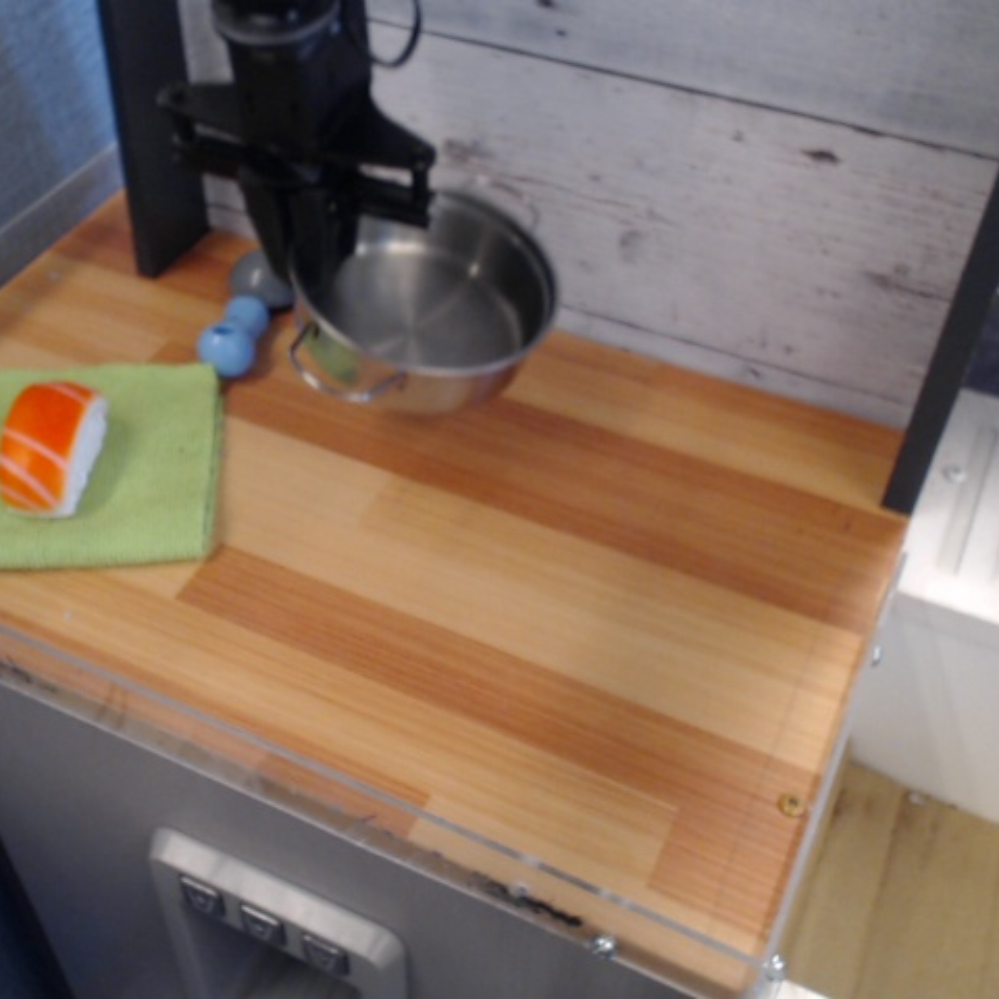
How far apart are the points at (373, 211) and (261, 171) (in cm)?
4.1
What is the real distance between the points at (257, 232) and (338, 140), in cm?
5.4
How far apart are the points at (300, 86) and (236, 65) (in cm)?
2.3
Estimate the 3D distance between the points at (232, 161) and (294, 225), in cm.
3.3
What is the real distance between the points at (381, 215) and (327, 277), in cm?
3.7
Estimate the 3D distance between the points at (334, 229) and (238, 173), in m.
0.038
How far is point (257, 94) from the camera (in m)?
0.411
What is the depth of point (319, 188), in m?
0.433
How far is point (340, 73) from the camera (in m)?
0.419
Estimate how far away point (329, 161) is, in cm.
42.3
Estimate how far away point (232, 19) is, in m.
0.388
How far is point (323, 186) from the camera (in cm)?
43.3
